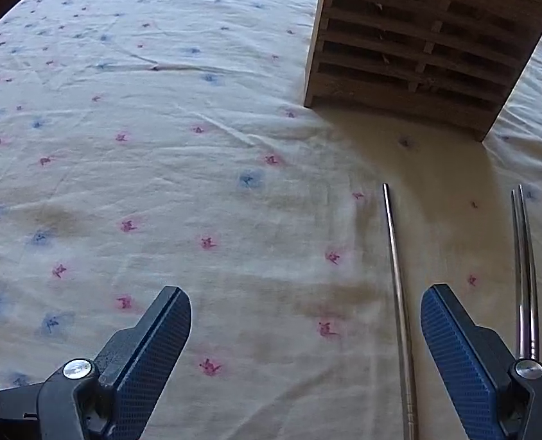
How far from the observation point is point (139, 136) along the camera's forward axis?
0.21 metres

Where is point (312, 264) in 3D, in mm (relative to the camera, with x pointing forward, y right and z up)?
(178, 19, -20)

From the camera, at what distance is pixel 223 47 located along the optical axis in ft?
0.95

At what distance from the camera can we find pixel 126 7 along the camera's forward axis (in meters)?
0.33

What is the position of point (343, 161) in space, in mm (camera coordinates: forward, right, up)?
(224, 41, 33)

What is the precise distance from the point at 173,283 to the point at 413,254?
115 millimetres

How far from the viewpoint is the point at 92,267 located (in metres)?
0.16

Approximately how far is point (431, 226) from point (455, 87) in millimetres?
101

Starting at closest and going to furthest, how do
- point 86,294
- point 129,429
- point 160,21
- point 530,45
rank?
point 129,429
point 86,294
point 530,45
point 160,21

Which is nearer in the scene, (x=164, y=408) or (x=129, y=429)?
(x=129, y=429)

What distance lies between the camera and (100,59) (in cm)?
26.1

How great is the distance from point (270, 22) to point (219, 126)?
16.4 cm

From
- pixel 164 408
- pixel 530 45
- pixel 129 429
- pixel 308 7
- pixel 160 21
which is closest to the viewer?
pixel 129 429

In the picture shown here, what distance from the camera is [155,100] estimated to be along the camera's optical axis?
23.7 centimetres

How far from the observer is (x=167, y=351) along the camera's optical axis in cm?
10.0

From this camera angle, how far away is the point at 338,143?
0.766 ft

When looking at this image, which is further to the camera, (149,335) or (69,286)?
(69,286)

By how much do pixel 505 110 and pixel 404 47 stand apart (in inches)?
5.91

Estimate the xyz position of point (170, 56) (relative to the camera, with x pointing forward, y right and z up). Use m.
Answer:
(0.273, -0.077, 0.120)

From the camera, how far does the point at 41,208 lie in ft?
0.57

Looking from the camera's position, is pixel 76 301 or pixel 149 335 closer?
pixel 149 335

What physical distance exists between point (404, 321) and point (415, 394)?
34 mm
